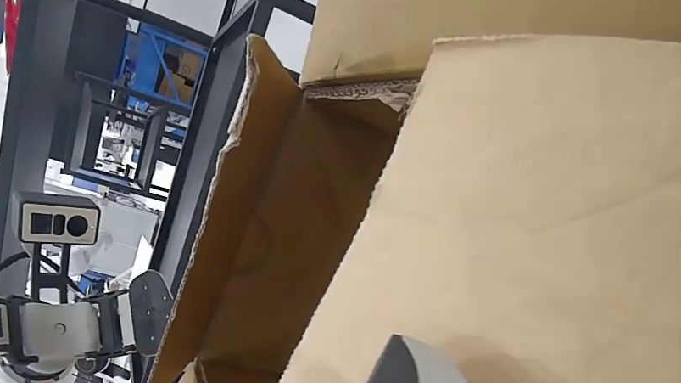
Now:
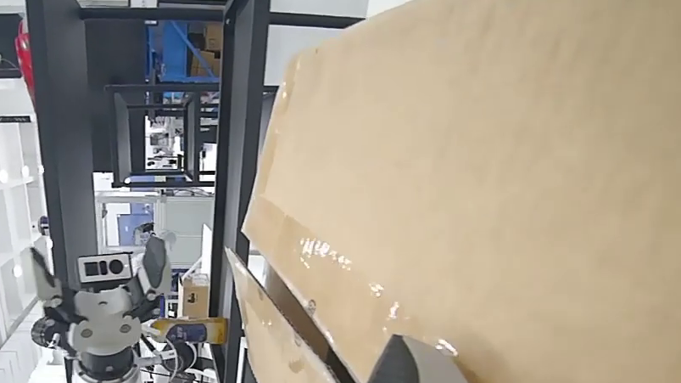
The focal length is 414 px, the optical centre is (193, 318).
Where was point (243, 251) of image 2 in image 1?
[182, 270]
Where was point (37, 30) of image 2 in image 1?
out of view
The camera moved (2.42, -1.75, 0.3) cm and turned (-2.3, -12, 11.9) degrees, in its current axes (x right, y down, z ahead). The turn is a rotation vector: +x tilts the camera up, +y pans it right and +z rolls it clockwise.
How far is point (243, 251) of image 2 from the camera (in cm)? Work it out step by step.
Same point in image 1: (182, 270)
Lens distortion: small
Corrected for the turn = (182, 270) rotated by (2.3, 12, -11.9) degrees = (257, 247)
Shift in x = 257 - 243 = 14 px
Pixels from centre = 257 - 193 = 64 px
Depth = (focal length * move right - pixels from centre * move ahead) / shift = (414 * 2.42 - 64 * 0.3) / 14 = (1001.88 - 19.2) / 14 = 982.68 / 14 = 70.2 cm
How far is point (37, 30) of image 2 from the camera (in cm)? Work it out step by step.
Same point in image 1: out of view, so can't triangulate
Depth ~ 57.8 cm
